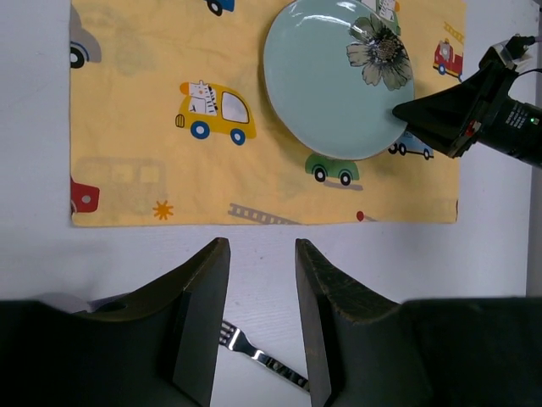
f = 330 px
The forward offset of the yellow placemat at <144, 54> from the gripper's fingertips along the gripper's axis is 225 mm.
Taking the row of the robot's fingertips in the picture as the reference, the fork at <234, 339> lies below it.
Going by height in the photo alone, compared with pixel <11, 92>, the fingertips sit lower.
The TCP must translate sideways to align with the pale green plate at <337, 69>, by 86 mm to the right.
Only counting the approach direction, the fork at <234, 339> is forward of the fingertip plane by 36 mm.
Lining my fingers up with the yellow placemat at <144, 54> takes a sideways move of 114 mm to the left.
